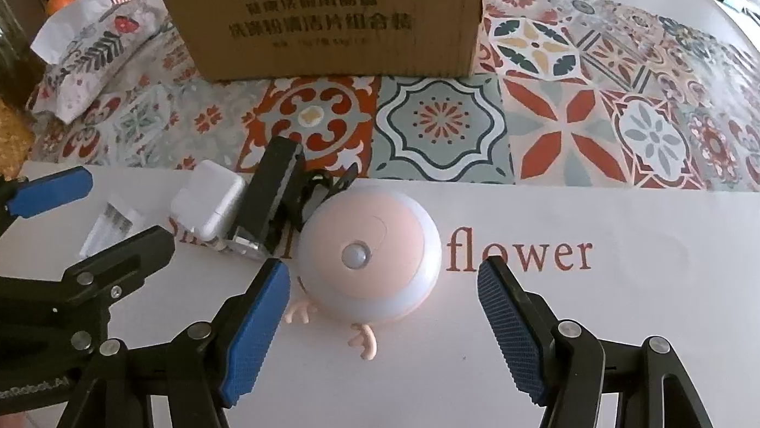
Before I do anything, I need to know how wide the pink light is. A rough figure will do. 7cm or so.
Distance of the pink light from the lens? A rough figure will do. 14cm.
